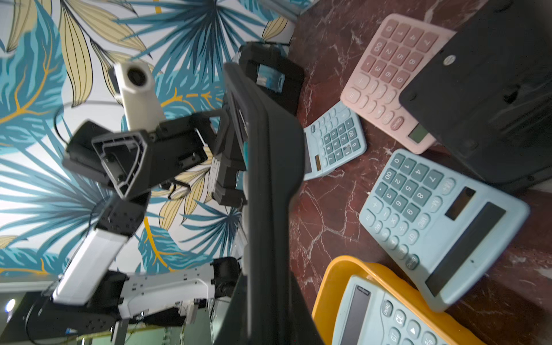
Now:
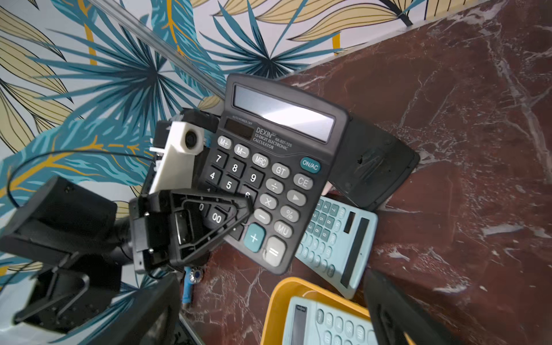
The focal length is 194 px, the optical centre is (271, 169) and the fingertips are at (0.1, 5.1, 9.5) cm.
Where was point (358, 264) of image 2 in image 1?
[463, 274]
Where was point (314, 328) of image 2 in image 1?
[378, 318]
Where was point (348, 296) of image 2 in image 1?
[434, 307]
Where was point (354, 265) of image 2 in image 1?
[456, 272]
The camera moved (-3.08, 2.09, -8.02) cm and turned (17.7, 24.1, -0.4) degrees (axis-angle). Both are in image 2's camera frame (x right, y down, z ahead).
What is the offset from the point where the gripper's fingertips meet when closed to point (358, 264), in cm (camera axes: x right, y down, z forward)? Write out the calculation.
Match in image 1: (463, 274)
Lens distortion: small
Without the rotation = (463, 274) rotated by (-17.7, -24.1, 0.4) degrees = (365, 324)
Disparity in y = 324 - 264 = 60 px
Pixels from centre = 324 - 169 = 155 px
Depth = (focal length * move down - pixels from centre * move ahead) / disparity = (194 * 2.09 - 155 * (-8.02)) / 60 = (405.46 - (-1243.1)) / 60 = 1648.56 / 60 = 27.5 cm
Right of the camera ~ 12.3 cm
Down from the camera ~ 12.6 cm
Offset = (right, down, depth) - fingertips = (12.3, 12.6, 27.5) - (0.1, 5.1, 9.5) = (12.2, 7.5, 18.0) cm
Between the fingers? no
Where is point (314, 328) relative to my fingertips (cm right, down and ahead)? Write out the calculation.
Match in image 1: (378, 318)
Lens distortion: small
Without the rotation = (378, 318) rotated by (-17.7, -24.1, 0.4) degrees = (304, 409)
Disparity in y = 409 - 328 = 81 px
Pixels from centre = 409 - 169 = 240 px
Depth = (focal length * move down - pixels from centre * move ahead) / disparity = (194 * 2.09 - 240 * (-8.02)) / 81 = (405.46 - (-1924.8)) / 81 = 2330.26 / 81 = 28.8 cm
Right of the camera ~ 6.5 cm
Down from the camera ~ 22.1 cm
Offset = (right, down, depth) - fingertips = (6.5, 22.1, 28.8) - (0.1, 5.1, 9.5) = (6.4, 17.0, 19.3) cm
Between the fingers? no
